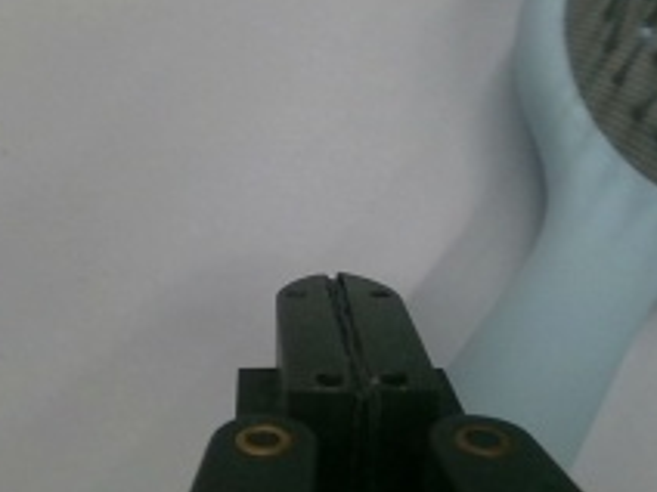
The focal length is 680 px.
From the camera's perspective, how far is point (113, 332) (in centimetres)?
11.9

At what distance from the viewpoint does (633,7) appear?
11.1 centimetres

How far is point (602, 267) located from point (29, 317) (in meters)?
0.097

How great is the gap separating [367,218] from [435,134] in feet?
0.072

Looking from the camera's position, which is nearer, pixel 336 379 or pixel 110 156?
pixel 336 379

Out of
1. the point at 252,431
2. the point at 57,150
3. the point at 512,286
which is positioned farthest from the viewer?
the point at 57,150

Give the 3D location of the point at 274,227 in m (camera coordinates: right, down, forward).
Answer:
(-0.010, -0.003, 0.128)

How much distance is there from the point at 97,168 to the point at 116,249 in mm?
17

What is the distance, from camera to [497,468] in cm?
6.8

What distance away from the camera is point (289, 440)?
71 millimetres

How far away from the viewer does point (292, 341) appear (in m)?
0.086

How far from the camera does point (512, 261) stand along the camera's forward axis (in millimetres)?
127

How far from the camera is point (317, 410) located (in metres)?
0.078

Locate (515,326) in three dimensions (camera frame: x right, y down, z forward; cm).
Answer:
(2.7, 1.2, 10.0)

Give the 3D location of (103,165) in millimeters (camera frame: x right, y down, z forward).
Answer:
(-44, -16, 130)

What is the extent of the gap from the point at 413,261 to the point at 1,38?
0.097m

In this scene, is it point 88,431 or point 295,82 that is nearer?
point 88,431

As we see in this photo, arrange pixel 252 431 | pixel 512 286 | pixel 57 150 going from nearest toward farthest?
pixel 252 431 → pixel 512 286 → pixel 57 150

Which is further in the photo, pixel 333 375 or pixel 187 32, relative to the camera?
pixel 187 32

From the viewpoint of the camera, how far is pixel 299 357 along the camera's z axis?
0.272 ft

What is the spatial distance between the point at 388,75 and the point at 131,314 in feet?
0.227

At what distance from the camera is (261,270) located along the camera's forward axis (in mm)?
125

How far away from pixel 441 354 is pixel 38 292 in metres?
0.074
